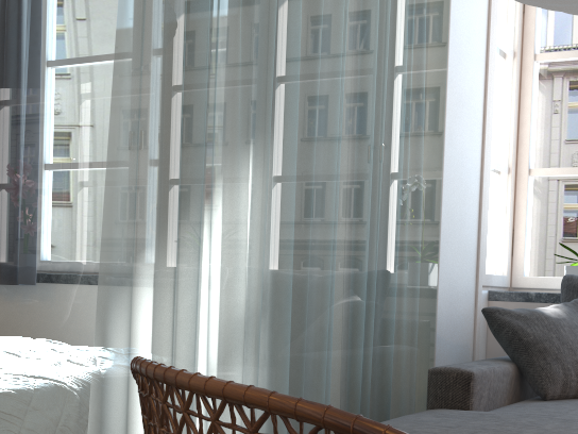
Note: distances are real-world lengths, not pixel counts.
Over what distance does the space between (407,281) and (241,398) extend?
2.69 metres

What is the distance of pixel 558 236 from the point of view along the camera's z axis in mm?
61334

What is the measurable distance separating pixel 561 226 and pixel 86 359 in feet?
204

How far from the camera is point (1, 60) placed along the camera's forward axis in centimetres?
171

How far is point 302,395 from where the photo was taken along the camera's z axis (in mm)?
2662

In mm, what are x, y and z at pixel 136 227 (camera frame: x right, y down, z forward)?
(-326, 23, 2027)

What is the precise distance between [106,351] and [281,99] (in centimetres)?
93

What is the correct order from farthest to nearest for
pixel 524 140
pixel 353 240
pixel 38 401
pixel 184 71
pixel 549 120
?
pixel 549 120 → pixel 524 140 → pixel 353 240 → pixel 184 71 → pixel 38 401

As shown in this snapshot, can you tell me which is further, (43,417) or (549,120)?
(549,120)

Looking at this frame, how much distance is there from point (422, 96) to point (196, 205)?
1464 millimetres

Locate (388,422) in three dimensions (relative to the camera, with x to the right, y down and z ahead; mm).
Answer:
(271, 558, 2513)

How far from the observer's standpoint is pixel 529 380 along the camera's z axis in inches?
127

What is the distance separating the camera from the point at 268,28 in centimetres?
251

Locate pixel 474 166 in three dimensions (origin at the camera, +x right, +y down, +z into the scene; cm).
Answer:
(77, -21, 396)

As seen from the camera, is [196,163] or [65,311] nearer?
[65,311]

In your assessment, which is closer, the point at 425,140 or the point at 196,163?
the point at 196,163

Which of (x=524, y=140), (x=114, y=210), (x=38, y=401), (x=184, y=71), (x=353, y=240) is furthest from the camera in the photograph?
(x=524, y=140)

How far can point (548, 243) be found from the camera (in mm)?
61665

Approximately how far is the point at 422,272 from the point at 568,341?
58cm

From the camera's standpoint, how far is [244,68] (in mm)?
2409

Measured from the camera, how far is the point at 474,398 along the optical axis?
288 centimetres

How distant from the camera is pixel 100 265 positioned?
1.92 metres

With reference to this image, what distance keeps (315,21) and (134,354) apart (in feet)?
3.88
